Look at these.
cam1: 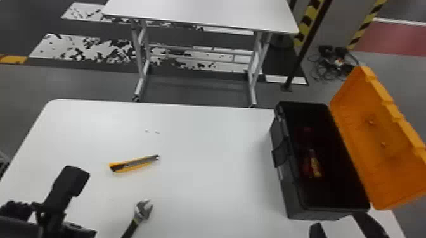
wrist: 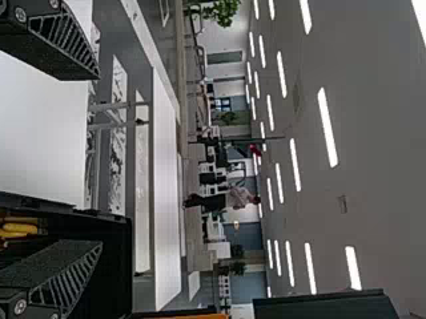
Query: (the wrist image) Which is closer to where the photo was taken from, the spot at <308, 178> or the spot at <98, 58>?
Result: spot at <98, 58>
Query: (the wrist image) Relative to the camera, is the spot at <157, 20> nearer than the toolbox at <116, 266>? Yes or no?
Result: no
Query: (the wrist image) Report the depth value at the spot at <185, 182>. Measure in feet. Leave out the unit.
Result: 22.2
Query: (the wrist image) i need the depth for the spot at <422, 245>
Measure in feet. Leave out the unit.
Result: 8.3
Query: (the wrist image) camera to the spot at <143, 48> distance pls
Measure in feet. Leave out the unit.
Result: 13.2
